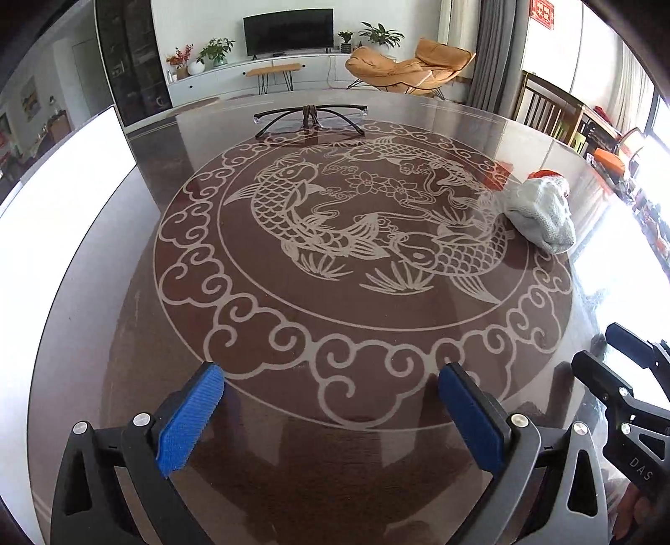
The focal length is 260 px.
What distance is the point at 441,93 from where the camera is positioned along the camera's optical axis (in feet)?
5.963

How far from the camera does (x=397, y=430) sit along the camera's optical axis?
101 millimetres

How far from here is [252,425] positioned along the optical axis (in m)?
0.102

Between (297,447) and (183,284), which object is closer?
(297,447)

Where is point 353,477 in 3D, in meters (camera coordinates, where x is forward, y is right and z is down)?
(0.090, 0.011, 0.080)

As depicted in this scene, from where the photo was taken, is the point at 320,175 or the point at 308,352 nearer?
the point at 308,352

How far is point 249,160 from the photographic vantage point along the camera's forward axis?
0.224m

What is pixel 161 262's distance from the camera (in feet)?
0.508

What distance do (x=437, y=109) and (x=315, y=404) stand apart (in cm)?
47.4

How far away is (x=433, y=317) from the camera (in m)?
0.131

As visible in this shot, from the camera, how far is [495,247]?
15.9 centimetres

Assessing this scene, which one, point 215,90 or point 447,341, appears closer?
point 447,341

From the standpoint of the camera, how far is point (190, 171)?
223 mm

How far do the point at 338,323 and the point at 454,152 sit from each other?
0.248 meters

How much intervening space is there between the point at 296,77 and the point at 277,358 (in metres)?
2.760

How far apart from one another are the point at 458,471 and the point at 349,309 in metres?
0.101

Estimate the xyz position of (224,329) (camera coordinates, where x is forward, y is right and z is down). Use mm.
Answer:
(128, -55, 20)
